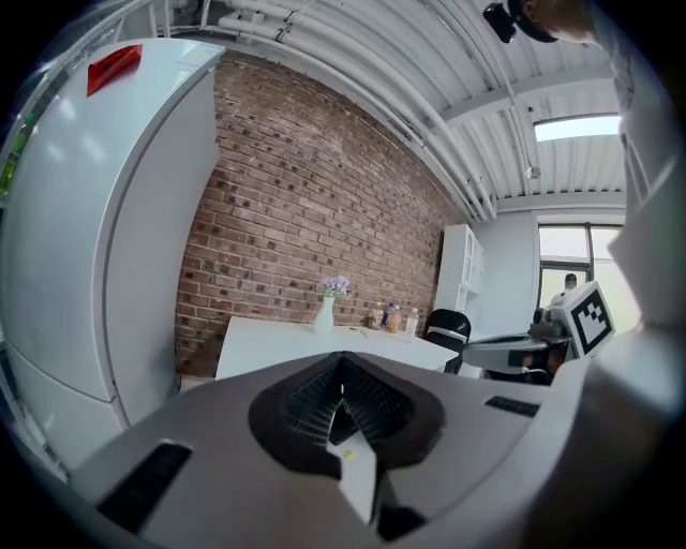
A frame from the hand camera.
**Checking: how far is the spot at [384, 225] from my camera right now?**
1.242 m.

**So how far is the spot at [384, 225] from the spot at [417, 340]?**
0.909 m.

**Range to the spot at [407, 323]?**
0.977 m.

**In this picture, how far from the camera is the spot at [243, 241]?**
0.746 m.

**Please report the distance between the lens and the spot at [417, 340].**
1.065 m.

**The spot at [396, 225] and the spot at [287, 311]: which one is nearer to the camera?**
The spot at [287, 311].

